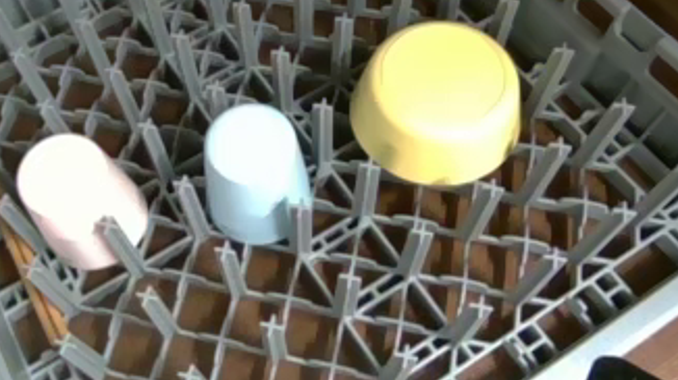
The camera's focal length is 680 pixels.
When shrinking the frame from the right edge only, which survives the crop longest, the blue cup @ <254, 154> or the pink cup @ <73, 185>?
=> The pink cup
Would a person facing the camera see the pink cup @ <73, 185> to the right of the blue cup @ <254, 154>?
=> Yes
